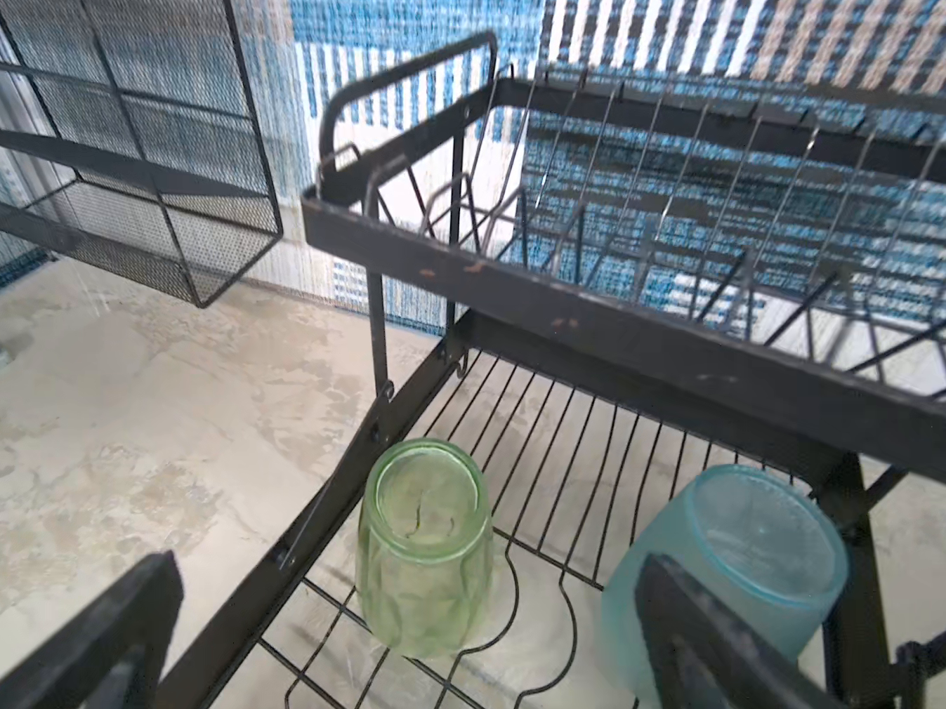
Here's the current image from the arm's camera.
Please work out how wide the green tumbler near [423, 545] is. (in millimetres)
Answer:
69 millimetres, roughly.
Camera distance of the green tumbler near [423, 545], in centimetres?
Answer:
The camera is 22.7 centimetres from the green tumbler near [423, 545].
